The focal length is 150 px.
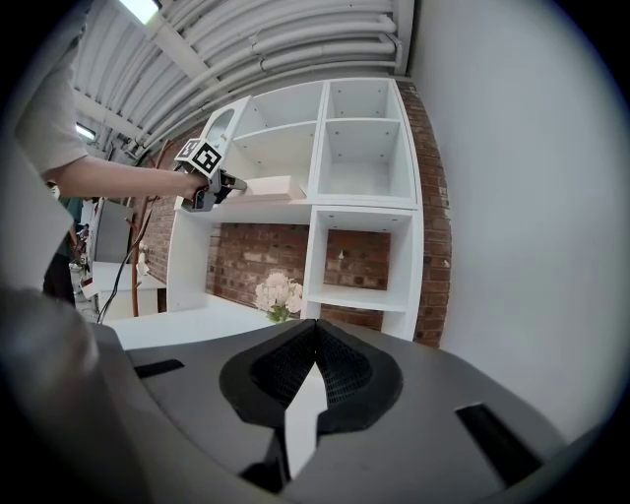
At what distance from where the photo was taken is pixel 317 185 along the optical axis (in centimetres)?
40.5

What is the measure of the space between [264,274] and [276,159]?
59.1 cm

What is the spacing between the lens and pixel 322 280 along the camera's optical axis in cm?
56.8

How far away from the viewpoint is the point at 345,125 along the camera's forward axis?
0.432 m

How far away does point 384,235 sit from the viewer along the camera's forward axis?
63.9 centimetres

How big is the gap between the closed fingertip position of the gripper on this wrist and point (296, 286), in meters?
0.299

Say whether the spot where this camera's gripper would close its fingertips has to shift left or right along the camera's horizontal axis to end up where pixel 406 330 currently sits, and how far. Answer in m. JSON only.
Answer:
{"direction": "right", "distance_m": 0.232}

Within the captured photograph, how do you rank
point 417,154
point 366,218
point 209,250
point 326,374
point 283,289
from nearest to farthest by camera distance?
point 326,374 → point 283,289 → point 366,218 → point 417,154 → point 209,250

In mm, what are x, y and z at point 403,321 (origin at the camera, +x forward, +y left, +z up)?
(330, -224, -191)

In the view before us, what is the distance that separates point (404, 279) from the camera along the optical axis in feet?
1.220

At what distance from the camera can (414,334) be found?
0.564 meters

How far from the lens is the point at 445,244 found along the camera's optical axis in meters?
0.578

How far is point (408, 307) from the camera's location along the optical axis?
318mm

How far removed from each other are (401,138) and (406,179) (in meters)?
0.155

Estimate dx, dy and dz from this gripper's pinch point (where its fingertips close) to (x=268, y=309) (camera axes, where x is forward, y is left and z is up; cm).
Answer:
(24.5, 11.4, -10.5)

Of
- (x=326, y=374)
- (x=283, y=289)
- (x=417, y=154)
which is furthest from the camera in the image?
(x=417, y=154)

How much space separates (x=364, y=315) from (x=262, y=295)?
1.549 feet

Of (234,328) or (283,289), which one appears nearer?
(283,289)

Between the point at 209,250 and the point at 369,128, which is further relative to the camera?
the point at 209,250

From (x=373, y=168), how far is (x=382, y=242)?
343mm

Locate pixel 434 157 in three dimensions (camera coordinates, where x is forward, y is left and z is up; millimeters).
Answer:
(618, -650, 491)

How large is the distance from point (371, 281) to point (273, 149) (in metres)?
0.742

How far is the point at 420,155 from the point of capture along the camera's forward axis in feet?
2.091

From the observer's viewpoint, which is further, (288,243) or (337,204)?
(288,243)

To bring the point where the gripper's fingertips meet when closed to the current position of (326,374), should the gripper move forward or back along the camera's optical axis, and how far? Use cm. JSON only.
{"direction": "back", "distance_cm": 2.1}

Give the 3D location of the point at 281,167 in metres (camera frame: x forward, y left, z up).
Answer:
(0.725, 0.186, 0.421)

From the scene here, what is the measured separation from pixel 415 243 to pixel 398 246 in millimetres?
120
